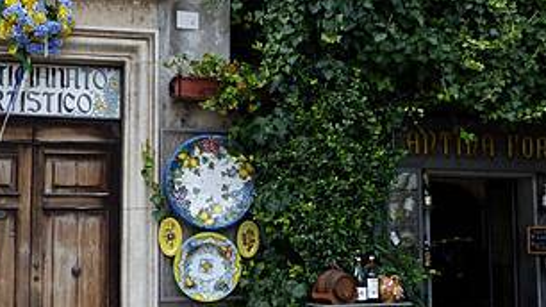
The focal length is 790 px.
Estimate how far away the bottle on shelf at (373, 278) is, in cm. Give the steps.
Edge pixels: (370, 254), (373, 301)
True size ≈ 32.0 cm
Size in pixels = sqrt((373 - 370)^2 + (301 - 254)^2) = 47 px
Distance = focal length * true size / size in pixels = 790 * 32.0 / 47 = 537.9 cm
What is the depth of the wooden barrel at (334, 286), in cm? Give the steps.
Edge pixels: (311, 288), (357, 288)
True size ≈ 29.7 cm
Size in pixels = 357 - 311 = 46 px
Distance = focal length * true size / size in pixels = 790 * 29.7 / 46 = 510.1 cm
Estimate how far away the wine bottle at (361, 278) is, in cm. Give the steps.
Edge pixels: (358, 256), (362, 301)
True size ≈ 31.4 cm
Size in pixels = sqrt((362 - 358)^2 + (301 - 256)^2) = 45 px
Distance = focal length * true size / size in pixels = 790 * 31.4 / 45 = 551.2 cm
